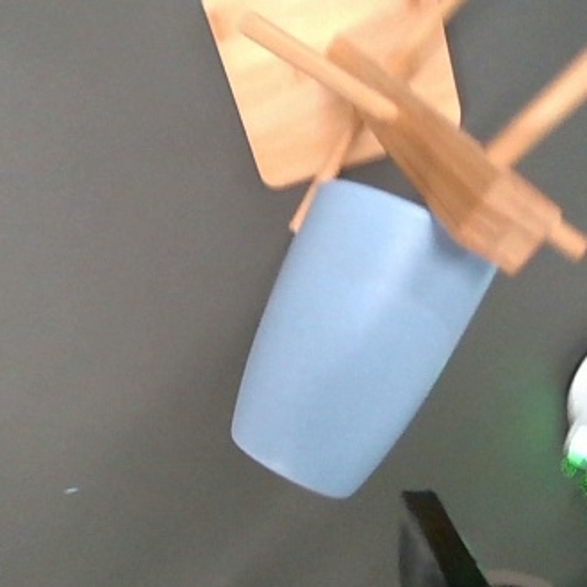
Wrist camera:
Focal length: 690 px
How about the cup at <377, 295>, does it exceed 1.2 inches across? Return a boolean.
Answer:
true
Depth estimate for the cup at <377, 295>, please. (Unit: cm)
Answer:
Around 23.9 centimetres.
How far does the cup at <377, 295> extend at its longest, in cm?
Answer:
Probably 10.6 centimetres.
